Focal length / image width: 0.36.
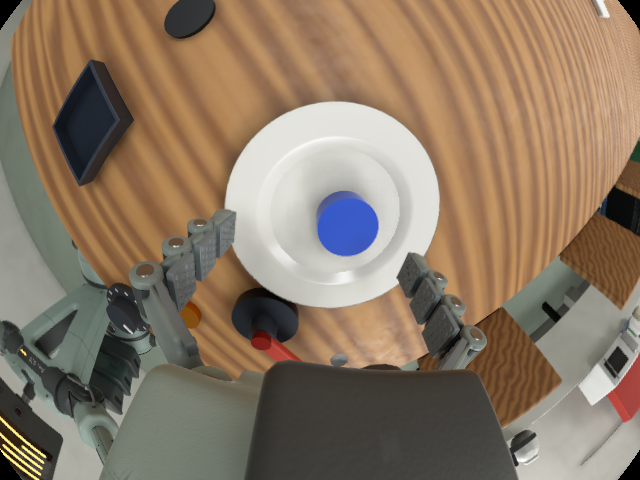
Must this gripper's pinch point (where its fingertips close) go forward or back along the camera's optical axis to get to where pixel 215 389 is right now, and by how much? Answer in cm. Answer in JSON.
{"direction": "back", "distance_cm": 11.6}

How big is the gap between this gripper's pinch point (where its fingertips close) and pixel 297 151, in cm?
12.8

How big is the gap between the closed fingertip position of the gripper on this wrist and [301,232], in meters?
0.130

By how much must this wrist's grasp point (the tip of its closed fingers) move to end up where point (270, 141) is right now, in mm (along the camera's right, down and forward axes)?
(-52, -106, 69)

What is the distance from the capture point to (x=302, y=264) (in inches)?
11.61

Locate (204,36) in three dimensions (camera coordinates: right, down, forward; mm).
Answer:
(-134, -236, 169)

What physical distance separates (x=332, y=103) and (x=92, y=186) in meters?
0.368

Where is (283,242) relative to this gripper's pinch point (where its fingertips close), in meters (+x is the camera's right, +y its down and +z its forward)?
(-0.046, -0.001, 0.131)

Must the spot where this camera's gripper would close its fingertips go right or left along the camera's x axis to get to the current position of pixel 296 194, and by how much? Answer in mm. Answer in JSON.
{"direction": "left", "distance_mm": 28}

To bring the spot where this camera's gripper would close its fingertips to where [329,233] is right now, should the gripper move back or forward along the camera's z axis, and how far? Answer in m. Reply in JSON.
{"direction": "forward", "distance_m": 0.092}

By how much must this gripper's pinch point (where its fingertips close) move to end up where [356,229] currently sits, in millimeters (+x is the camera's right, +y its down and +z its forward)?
(38, -15, 92)

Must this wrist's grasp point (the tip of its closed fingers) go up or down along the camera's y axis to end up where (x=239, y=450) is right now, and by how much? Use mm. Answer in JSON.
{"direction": "down", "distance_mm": 29}

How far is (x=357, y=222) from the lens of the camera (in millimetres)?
238

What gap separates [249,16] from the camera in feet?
0.539

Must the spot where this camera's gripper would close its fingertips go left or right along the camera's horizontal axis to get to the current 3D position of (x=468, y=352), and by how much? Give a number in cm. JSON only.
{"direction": "right", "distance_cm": 6.6}

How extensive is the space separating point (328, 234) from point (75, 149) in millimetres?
412

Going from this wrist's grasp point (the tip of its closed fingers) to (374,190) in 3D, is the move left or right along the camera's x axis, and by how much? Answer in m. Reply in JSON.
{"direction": "right", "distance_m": 0.063}

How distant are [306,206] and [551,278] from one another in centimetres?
270.7

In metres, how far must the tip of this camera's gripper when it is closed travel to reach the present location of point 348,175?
0.131

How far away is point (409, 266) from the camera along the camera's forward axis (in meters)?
0.144
